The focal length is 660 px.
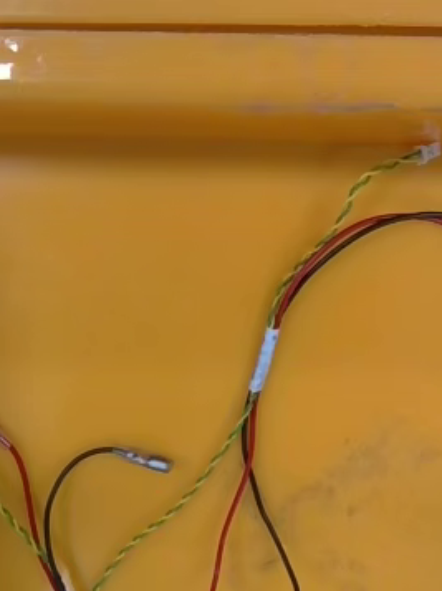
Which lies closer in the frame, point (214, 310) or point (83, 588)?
point (214, 310)

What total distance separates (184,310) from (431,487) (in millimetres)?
111

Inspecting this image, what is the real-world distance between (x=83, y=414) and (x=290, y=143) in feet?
0.393

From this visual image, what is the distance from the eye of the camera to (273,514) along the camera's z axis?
9.41 inches

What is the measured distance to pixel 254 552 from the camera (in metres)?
0.243

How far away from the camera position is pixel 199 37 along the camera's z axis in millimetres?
151

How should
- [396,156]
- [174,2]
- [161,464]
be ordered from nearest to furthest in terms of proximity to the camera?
[174,2] < [396,156] < [161,464]

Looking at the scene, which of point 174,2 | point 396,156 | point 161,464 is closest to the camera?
point 174,2

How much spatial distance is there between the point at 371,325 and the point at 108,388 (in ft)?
0.315

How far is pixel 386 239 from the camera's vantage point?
0.217m

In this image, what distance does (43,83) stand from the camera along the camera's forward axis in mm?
156

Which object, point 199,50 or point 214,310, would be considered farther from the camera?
point 214,310

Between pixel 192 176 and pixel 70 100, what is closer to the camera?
pixel 70 100

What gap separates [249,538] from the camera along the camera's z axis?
0.242 m

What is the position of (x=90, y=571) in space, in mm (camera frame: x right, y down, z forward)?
(-51, 108, 251)

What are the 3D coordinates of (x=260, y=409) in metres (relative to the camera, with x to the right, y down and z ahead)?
(0.014, 0.041, 0.232)

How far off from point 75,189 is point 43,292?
0.037 m

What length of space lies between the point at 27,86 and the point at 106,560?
0.579ft

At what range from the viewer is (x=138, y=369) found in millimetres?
234

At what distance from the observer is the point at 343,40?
14.7 centimetres

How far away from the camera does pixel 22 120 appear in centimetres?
18.3

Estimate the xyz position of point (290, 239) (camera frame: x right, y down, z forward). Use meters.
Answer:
(0.023, -0.018, 0.220)
